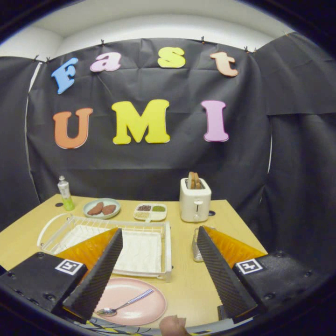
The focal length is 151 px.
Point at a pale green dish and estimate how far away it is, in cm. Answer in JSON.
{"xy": [101, 216], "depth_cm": 63.5}
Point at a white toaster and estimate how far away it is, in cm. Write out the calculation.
Pixel: (195, 199)
Opposite edges: (179, 200), (210, 200)
Apparent span = 210 - 179 = 31 px
Real span ≈ 13.1 cm
Depth = focal length * real span / apparent span = 151 * 13.1 / 31 = 63.8 cm
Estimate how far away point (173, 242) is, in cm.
48.5
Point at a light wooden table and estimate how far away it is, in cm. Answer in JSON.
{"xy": [185, 280], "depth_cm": 30.2}
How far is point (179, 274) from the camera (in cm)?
32.6
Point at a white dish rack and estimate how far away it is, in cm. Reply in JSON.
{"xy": [142, 249], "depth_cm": 44.0}
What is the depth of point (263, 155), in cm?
87.1
